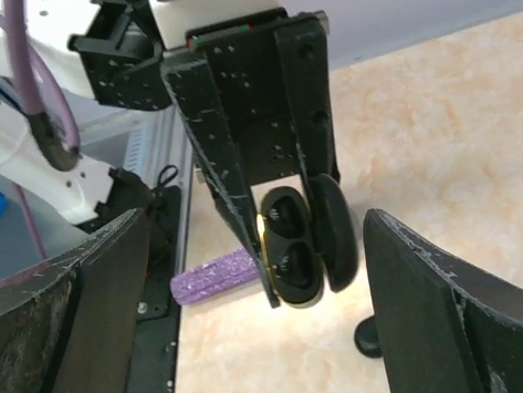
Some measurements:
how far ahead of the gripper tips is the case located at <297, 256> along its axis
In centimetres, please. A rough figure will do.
2 centimetres along the approach axis.
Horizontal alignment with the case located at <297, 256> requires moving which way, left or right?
Right, as far as I can tell.
